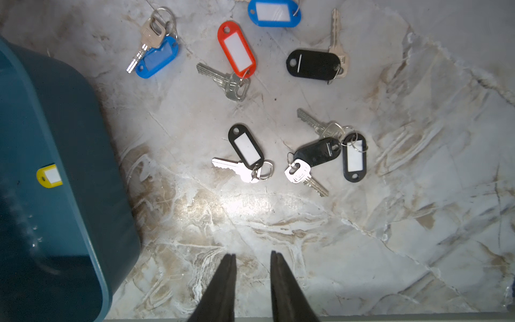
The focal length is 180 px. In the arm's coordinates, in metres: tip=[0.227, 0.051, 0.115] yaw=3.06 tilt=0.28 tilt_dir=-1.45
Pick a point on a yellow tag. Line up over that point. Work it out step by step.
Yellow tag: at (49, 177)
Spot straight below the gripper: (260, 190)
Offset right in the picture ≈ -0.235 m
Offset up in the picture ≈ 0.011 m
Picture right, in the arm's axes = (cos(yaw), sin(yaw)) = (cos(3.06), sin(3.06)) = (-0.997, 0.082)
Picture up, in the arm's axes = (-sin(yaw), cos(yaw)) = (-0.082, -0.997)
Move = offset right · picture right + offset up · picture up = -0.235 · (-0.997, 0.082) + 0.011 · (-0.082, -0.997) = (0.233, -0.030) m
Target = tip + move = (0.227, 0.051) + (0.233, -0.030) = (0.460, 0.021) m
Distance to move = √(0.233² + (-0.030)²) = 0.235 m
Lined up before moving (within 0.02 m)? 0.235 ≥ 0.02, so no
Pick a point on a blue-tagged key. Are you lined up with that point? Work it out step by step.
Blue-tagged key: at (269, 12)
Spot straight below the gripper: (260, 190)
Offset right in the picture ≈ 0.006 m
Offset up in the picture ≈ 0.152 m
Picture right, in the arm's axes = (cos(yaw), sin(yaw)) = (cos(3.06), sin(3.06)) = (-0.997, 0.082)
Picture up, in the arm's axes = (-sin(yaw), cos(yaw)) = (-0.082, -0.997)
Move = offset right · picture right + offset up · picture up = 0.006 · (-0.997, 0.082) + 0.152 · (-0.082, -0.997) = (-0.018, -0.151) m
Target = tip + move = (0.227, 0.051) + (-0.018, -0.151) = (0.209, -0.100) m
Distance to move = √((-0.018)² + (-0.151)²) = 0.152 m
Lined up (within 0.02 m)? 0.152 ≥ 0.02, so no
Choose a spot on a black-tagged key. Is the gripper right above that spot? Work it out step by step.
Black-tagged key: at (244, 143)
Spot straight below the gripper: (260, 190)
Offset right in the picture ≈ -0.017 m
Offset up in the picture ≈ 0.049 m
Picture right, in the arm's axes = (cos(yaw), sin(yaw)) = (cos(3.06), sin(3.06)) = (-0.997, 0.082)
Picture up, in the arm's axes = (-sin(yaw), cos(yaw)) = (-0.082, -0.997)
Move = offset right · picture right + offset up · picture up = -0.017 · (-0.997, 0.082) + 0.049 · (-0.082, -0.997) = (0.013, -0.050) m
Target = tip + move = (0.227, 0.051) + (0.013, -0.050) = (0.240, 0.001) m
Distance to move = √(0.013² + (-0.050)²) = 0.052 m
Lined up (within 0.02 m)? 0.052 ≥ 0.02, so no
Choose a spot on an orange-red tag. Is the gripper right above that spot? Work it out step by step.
Orange-red tag: at (231, 39)
Spot straight below the gripper: (260, 190)
Offset right in the picture ≈ -0.028 m
Offset up in the picture ≈ 0.137 m
Picture right, in the arm's axes = (cos(yaw), sin(yaw)) = (cos(3.06), sin(3.06)) = (-0.997, 0.082)
Picture up, in the arm's axes = (-sin(yaw), cos(yaw)) = (-0.082, -0.997)
Move = offset right · picture right + offset up · picture up = -0.028 · (-0.997, 0.082) + 0.137 · (-0.082, -0.997) = (0.017, -0.139) m
Target = tip + move = (0.227, 0.051) + (0.017, -0.139) = (0.244, -0.088) m
Distance to move = √(0.017² + (-0.139)²) = 0.140 m
Lined up (within 0.02 m)? 0.140 ≥ 0.02, so no
